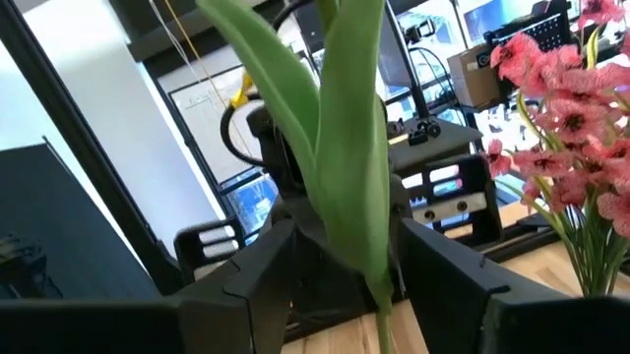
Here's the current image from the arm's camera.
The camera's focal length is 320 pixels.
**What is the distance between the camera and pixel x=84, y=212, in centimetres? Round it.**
245 cm.

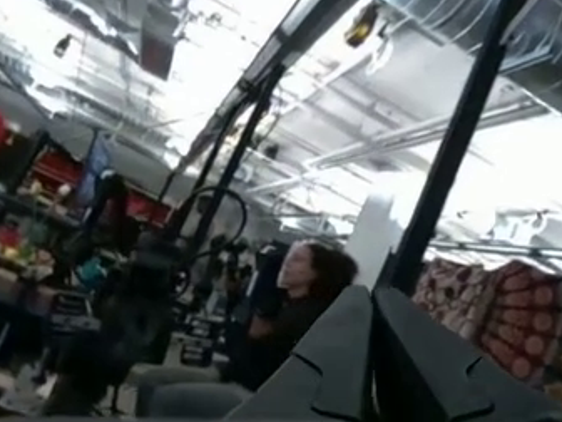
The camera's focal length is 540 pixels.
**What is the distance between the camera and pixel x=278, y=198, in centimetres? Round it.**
574 cm.

